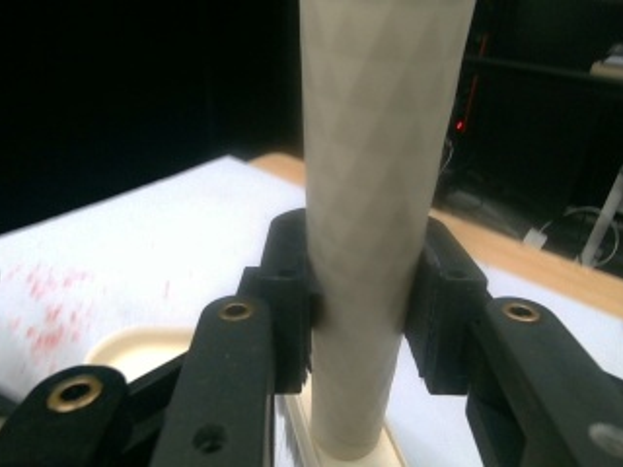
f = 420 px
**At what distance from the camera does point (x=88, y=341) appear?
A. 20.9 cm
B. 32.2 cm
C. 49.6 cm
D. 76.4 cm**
B.

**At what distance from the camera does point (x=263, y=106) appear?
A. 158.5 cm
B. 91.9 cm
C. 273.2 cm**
A.

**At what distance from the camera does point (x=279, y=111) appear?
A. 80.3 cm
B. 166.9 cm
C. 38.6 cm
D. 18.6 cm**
B.

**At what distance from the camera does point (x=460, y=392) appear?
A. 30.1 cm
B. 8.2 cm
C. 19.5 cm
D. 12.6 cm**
B.

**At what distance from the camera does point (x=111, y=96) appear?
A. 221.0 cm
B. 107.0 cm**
B.

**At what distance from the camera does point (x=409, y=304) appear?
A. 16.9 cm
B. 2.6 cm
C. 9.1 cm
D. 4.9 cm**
C.

